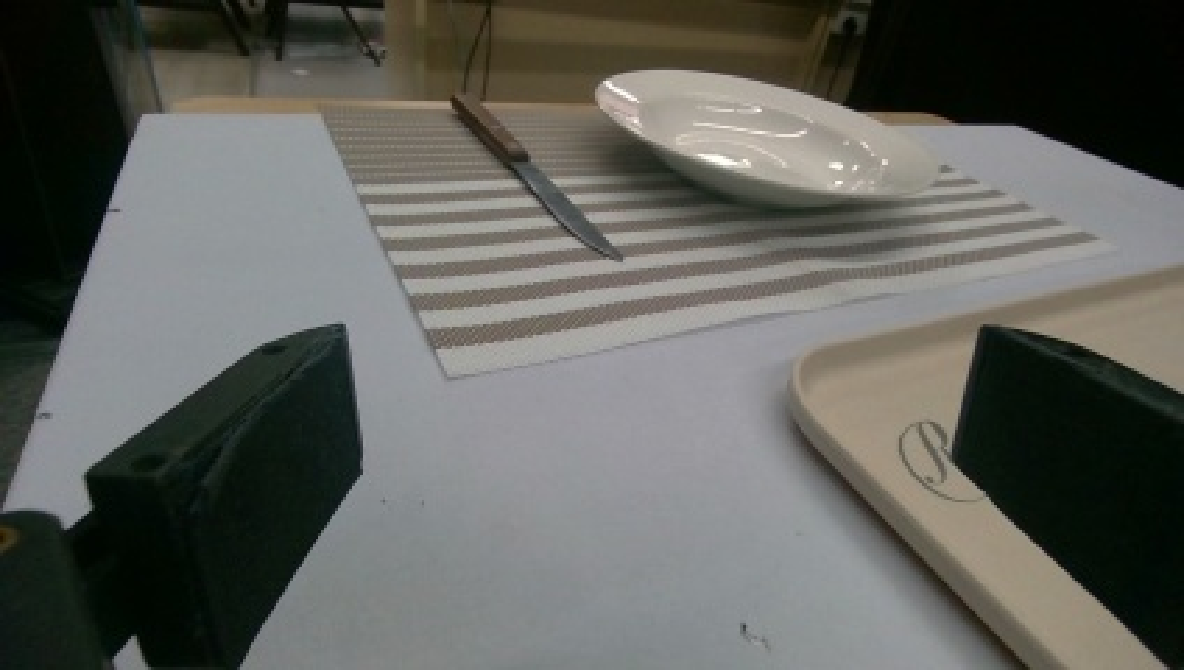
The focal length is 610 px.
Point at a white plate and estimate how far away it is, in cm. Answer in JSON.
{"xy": [774, 146], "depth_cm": 42.6}
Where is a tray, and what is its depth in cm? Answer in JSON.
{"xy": [878, 383], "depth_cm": 22.5}
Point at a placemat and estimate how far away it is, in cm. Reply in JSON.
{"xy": [523, 300], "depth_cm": 23.9}
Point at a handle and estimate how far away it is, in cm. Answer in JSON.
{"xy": [476, 115], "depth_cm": 38.3}
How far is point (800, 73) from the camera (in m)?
1.874
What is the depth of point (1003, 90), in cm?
112.5
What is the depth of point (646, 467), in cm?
17.9
